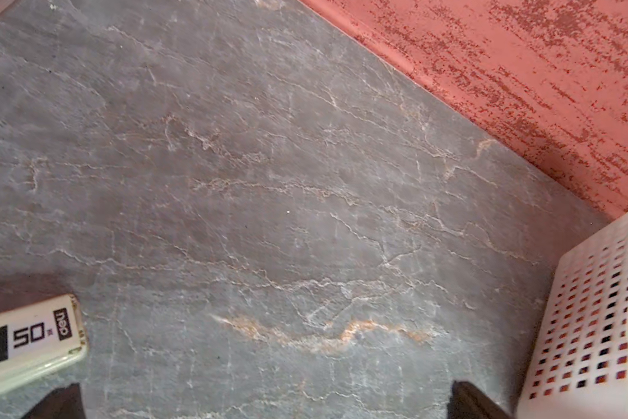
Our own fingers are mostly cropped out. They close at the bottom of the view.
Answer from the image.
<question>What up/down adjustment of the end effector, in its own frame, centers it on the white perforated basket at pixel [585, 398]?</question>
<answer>In the end effector's frame, the vertical correction needed to align with the white perforated basket at pixel [585, 398] is 13.0cm down.</answer>
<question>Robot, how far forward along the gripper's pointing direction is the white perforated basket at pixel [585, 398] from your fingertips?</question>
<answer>The axial distance from the jaws to the white perforated basket is 9.4cm.</answer>
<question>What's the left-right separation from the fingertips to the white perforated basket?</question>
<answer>Laterally, the white perforated basket lies away from the gripper tips by 20.4cm right.</answer>
